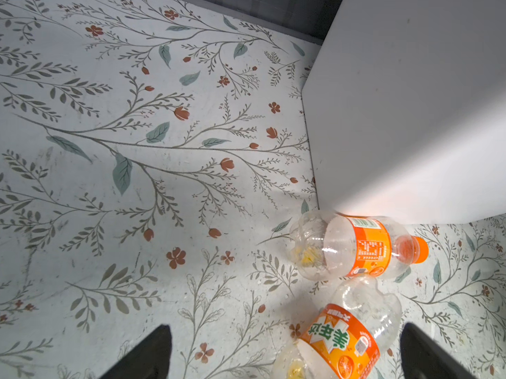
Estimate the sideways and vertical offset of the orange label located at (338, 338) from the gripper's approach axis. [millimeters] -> Right: 44 mm and down: 81 mm.
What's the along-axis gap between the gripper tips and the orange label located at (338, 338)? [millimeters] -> 57 mm.
